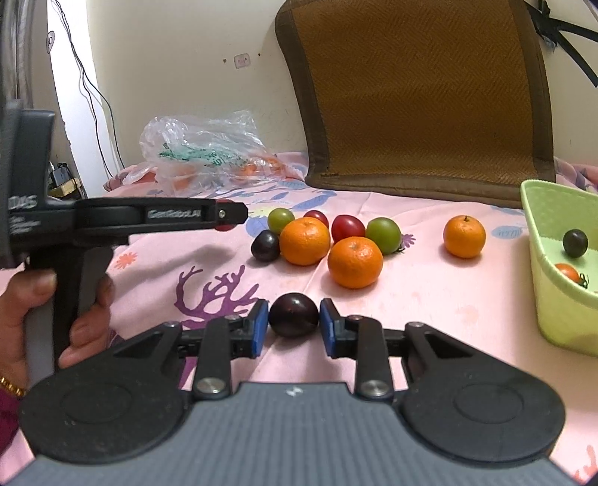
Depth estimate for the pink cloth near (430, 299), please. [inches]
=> ~6.5 in
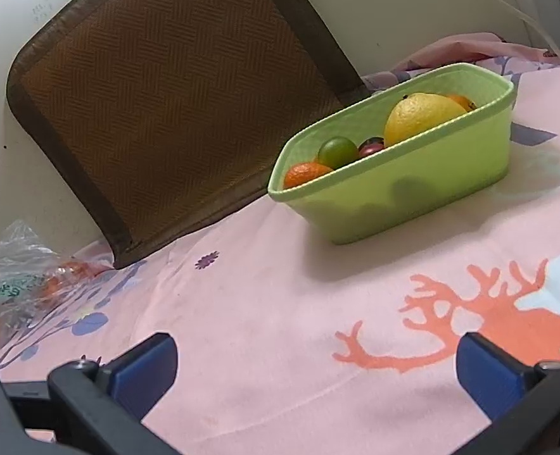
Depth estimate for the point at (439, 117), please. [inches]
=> ~11.1 in
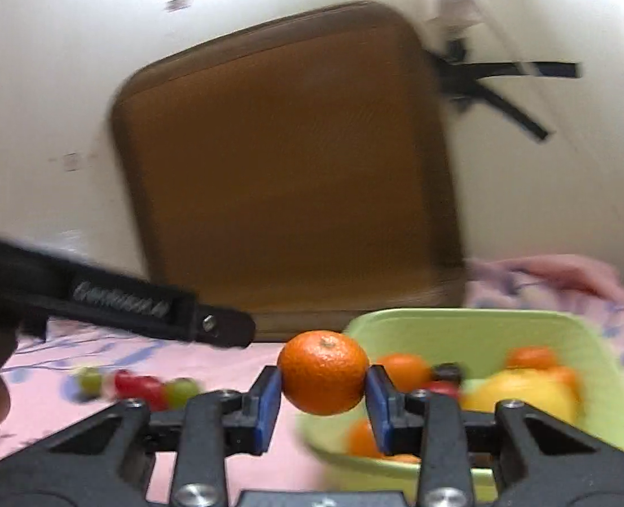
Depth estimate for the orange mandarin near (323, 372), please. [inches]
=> ~4.9 in
